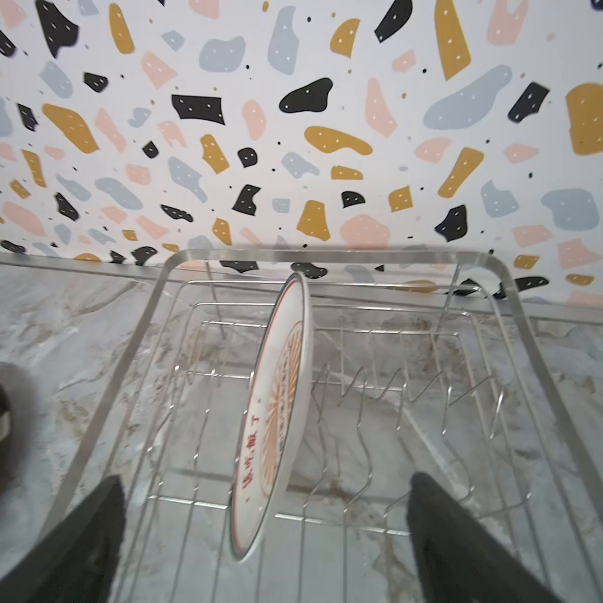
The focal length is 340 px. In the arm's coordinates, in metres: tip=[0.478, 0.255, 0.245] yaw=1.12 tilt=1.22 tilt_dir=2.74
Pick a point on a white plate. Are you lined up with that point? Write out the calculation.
White plate: at (280, 350)
Where the gripper would land if lowered straight down: (307, 586)
Error right in the image ≈ -0.008 m
Error up in the image ≈ 0.131 m
Image right, in the arm's axes = (cos(yaw), sin(yaw)) = (cos(1.12), sin(1.12)) = (0.436, 0.900)
Image up, in the arm's axes = (-sin(yaw), cos(yaw)) = (-0.900, 0.436)
Move = error right × image right + error up × image up = -0.008 × (0.436, 0.900) + 0.131 × (-0.900, 0.436) = (-0.121, 0.050) m
Goal = tip + move = (0.478, 0.255) + (-0.121, 0.050) = (0.357, 0.305) m
Distance to move = √((-0.121)² + 0.050²) = 0.131 m
Lined up (within 0.02 m)? 0.131 ≥ 0.02, so no
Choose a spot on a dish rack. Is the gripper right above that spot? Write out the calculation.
Dish rack: at (437, 394)
Where the gripper would land if lowered straight down: (307, 586)
Error right in the image ≈ 0.139 m
Error up in the image ≈ 0.138 m
Image right, in the arm's axes = (cos(yaw), sin(yaw)) = (cos(1.12), sin(1.12)) = (0.436, 0.900)
Image up, in the arm's axes = (-sin(yaw), cos(yaw)) = (-0.900, 0.436)
Move = error right × image right + error up × image up = 0.139 × (0.436, 0.900) + 0.138 × (-0.900, 0.436) = (-0.064, 0.185) m
Goal = tip + move = (0.478, 0.255) + (-0.064, 0.185) = (0.414, 0.440) m
Distance to move = √((-0.064)² + 0.185²) = 0.196 m
Lined up (within 0.02 m)? 0.196 ≥ 0.02, so no
